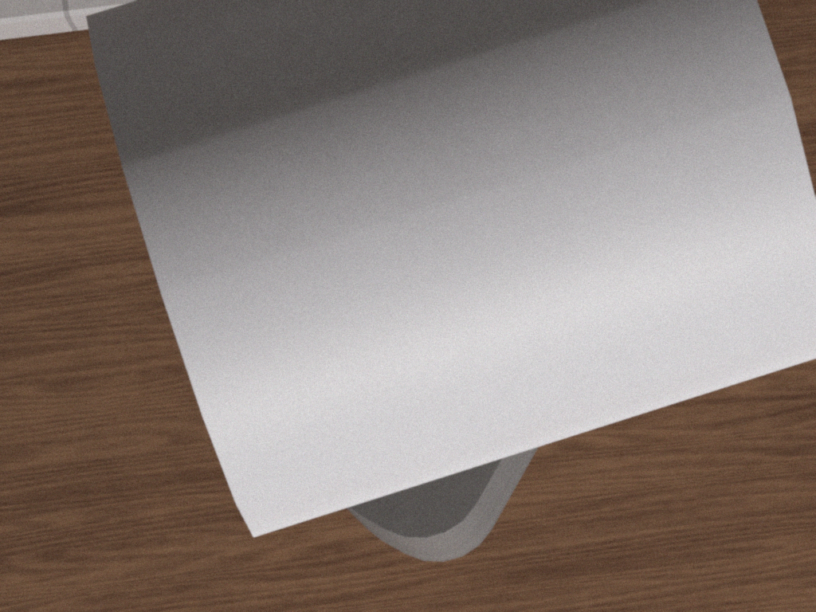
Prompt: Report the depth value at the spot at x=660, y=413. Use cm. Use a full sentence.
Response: Relative to the camera, the spot at x=660, y=413 sits at a depth of 187.2 centimetres.

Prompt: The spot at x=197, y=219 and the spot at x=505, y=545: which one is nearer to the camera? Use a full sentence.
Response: The spot at x=197, y=219 and the spot at x=505, y=545 differ in depth, and the closer of them is the spot at x=197, y=219.

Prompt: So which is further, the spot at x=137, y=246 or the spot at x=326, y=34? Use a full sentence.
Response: Between the spot at x=137, y=246 and the spot at x=326, y=34, the greater distance from the camera belongs to the spot at x=137, y=246.

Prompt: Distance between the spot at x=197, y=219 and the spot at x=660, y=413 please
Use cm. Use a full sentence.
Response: Taking depth into account, the spot at x=197, y=219 and the spot at x=660, y=413 are 147.1 centimetres apart.

